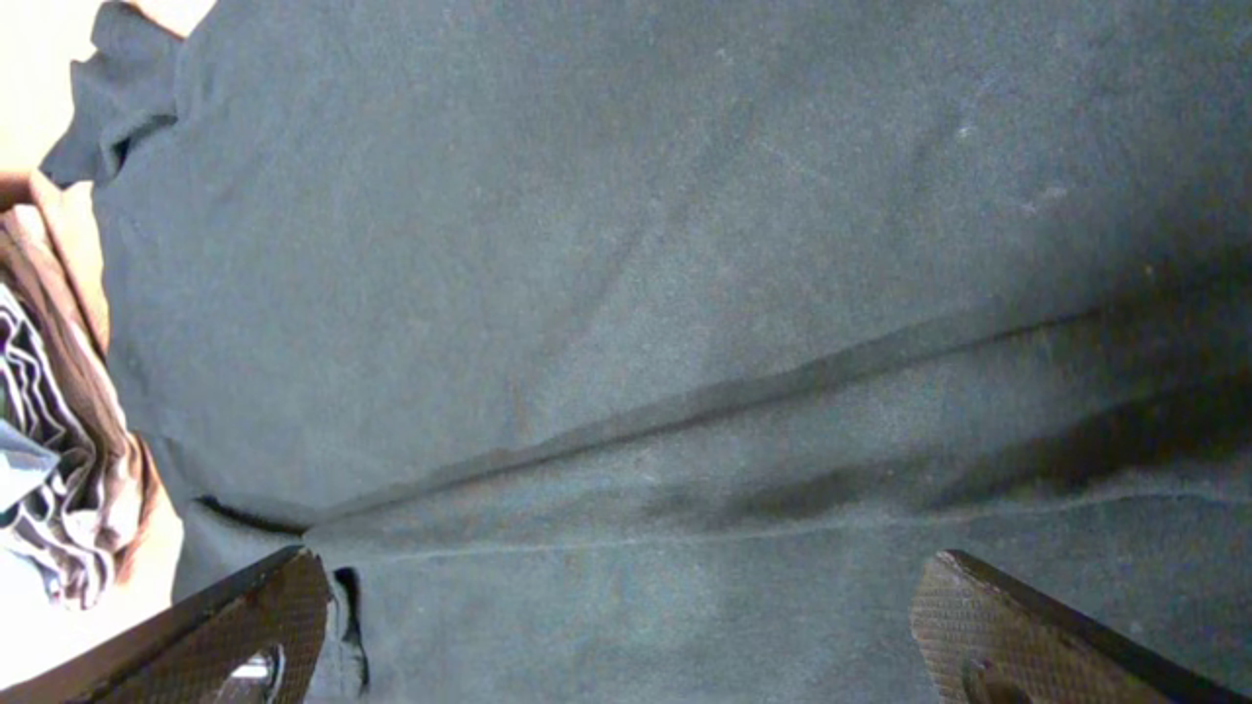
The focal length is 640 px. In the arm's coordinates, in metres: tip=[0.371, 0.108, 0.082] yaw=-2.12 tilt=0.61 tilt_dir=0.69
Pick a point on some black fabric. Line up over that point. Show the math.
Black fabric: pixel (658, 309)
Spot straight below the gripper: (809, 414)
Error right in the image ≈ -0.049 m
Error up in the image ≈ 0.022 m
Image right, in the arm's axes = (cos(yaw), sin(yaw)) = (cos(-2.12), sin(-2.12)) = (-0.522, -0.853)
Image up, in the arm's axes = (-sin(yaw), cos(yaw)) = (0.853, -0.522)
Move = error right · image right + error up · image up = -0.049 · (-0.522, -0.853) + 0.022 · (0.853, -0.522) = (0.044, 0.030) m
Goal = tip + move = (0.371, 0.108) + (0.044, 0.030) = (0.415, 0.138) m
Distance to move = √(0.044² + 0.030²) = 0.053 m
Lined up before the move (within 0.02 m)? 0.053 ≥ 0.02, so no
